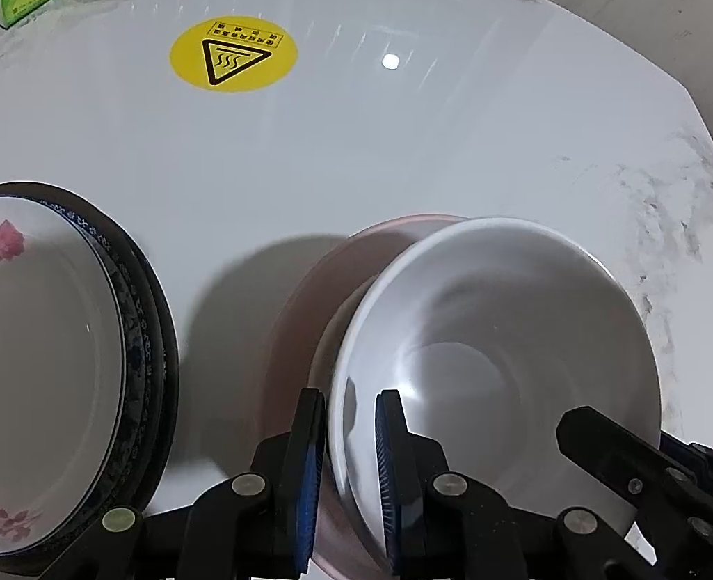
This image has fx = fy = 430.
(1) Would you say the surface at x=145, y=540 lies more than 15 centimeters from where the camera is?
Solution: No
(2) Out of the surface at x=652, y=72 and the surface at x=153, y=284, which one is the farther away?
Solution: The surface at x=652, y=72 sits farther back.
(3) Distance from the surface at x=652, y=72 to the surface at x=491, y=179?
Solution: Roughly 51.6 centimeters.
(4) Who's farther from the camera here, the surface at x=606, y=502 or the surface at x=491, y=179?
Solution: The farther one is the surface at x=491, y=179.
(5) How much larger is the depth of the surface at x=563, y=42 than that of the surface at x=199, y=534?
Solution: Depth difference is 37.1 centimeters.
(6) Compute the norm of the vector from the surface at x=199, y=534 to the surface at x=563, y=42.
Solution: ~59.1 centimeters
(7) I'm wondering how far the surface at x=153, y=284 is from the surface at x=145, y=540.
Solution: ~14.3 centimeters
